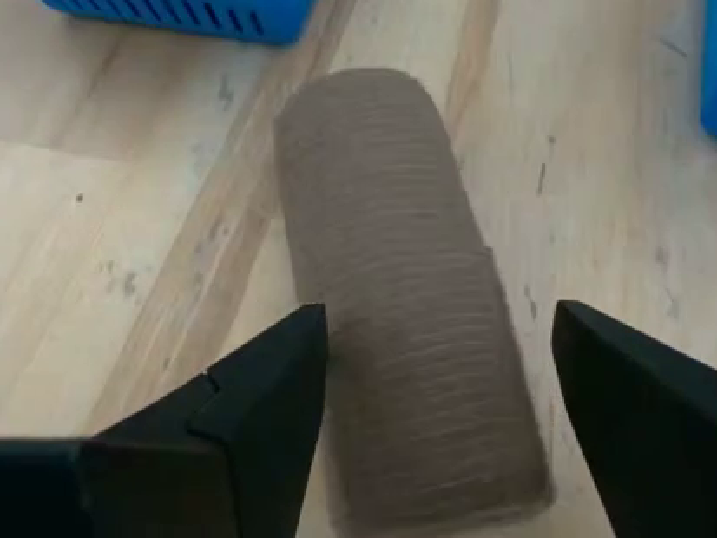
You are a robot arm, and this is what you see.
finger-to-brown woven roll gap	23 millimetres
